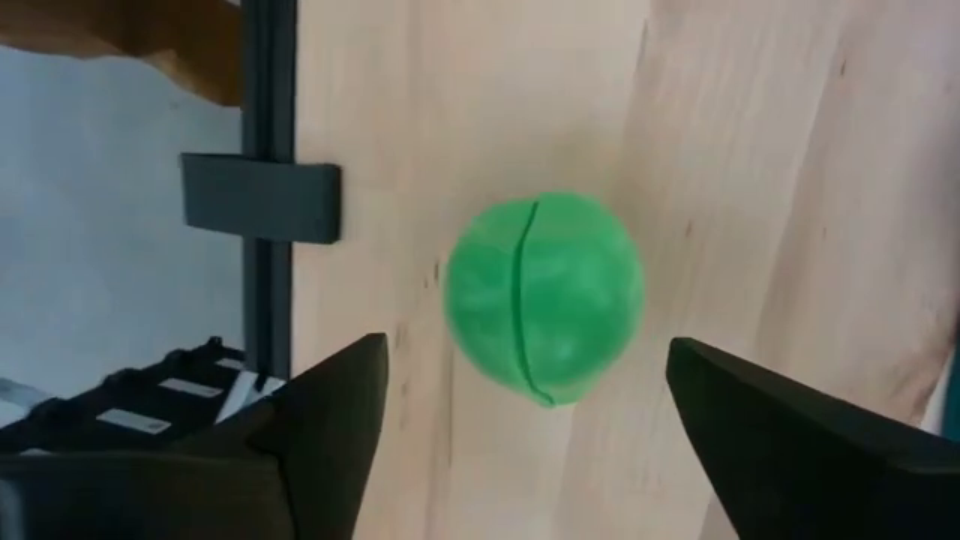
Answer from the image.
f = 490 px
The lateral and vertical move bringing the gripper in line with the toy fruit at (546, 294) is 4 mm right and 17 mm up.
